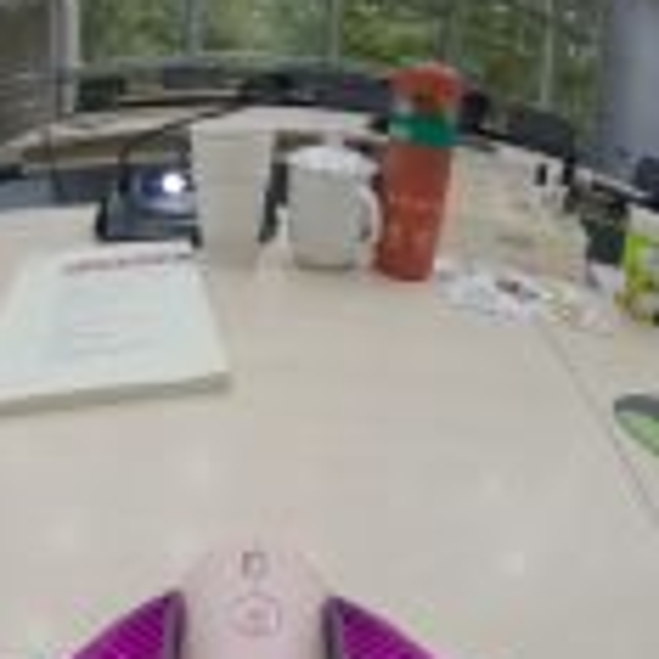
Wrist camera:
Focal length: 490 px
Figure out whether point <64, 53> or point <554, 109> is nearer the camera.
point <64, 53>
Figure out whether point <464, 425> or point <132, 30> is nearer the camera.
point <464, 425>
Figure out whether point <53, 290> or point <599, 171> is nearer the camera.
point <53, 290>
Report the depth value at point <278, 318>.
about 0.40m
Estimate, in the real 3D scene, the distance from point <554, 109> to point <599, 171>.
about 1.98m
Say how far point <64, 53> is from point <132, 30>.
about 0.71m
